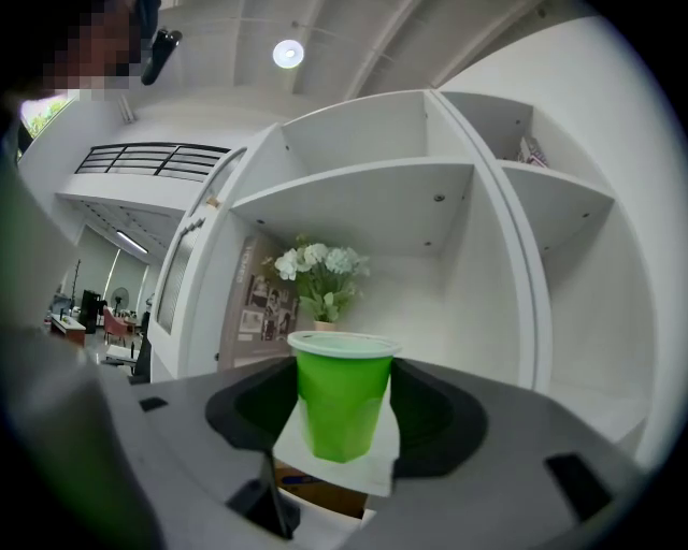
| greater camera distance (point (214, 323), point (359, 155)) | point (359, 155) |
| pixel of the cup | (341, 393) |
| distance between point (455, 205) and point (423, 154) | 327 millimeters |
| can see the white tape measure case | no |
